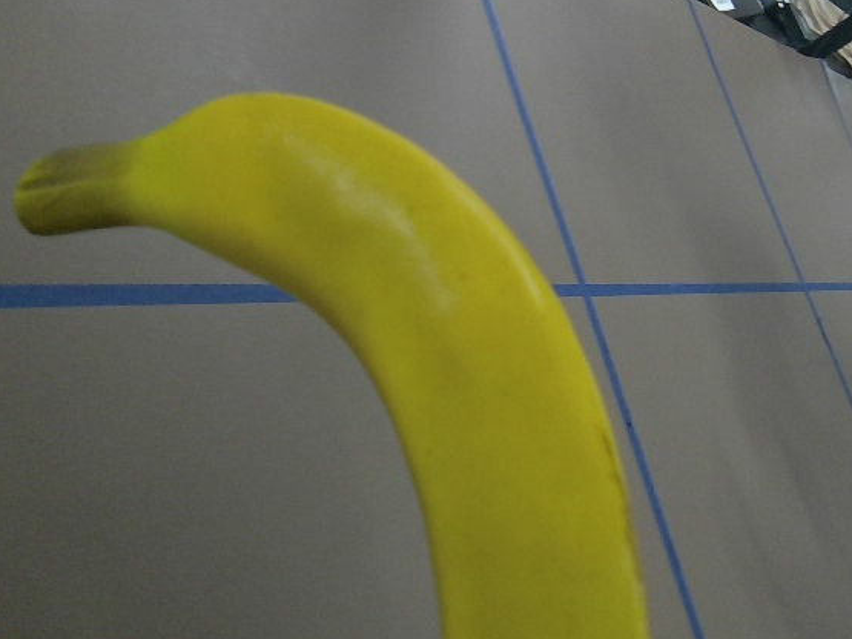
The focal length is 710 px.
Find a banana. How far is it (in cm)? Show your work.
Position in the image: (290, 186)
Edge pixels: (169, 124), (645, 620)
Span in the image = √((645 − 169)² + (620 − 124)²) = 687 px
True span ≈ 11.1 cm
Depth = focal length × true span ÷ span in the image = 710 × 11.1 ÷ 687 = 11.5 cm
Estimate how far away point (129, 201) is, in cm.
12.8
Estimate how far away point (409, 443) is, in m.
0.10
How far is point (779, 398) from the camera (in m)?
0.68
